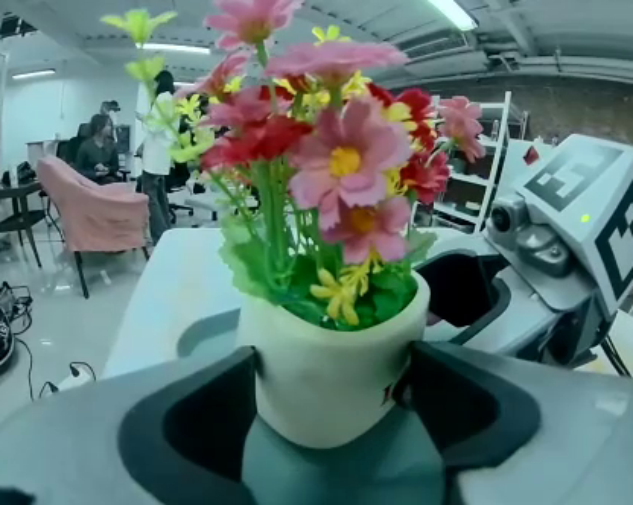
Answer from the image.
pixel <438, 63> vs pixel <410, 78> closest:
pixel <438, 63>
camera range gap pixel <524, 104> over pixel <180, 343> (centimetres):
171
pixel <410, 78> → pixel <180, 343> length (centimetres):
478
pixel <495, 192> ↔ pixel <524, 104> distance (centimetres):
135
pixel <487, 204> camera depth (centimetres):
207
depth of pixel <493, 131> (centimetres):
190
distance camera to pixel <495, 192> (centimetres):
204
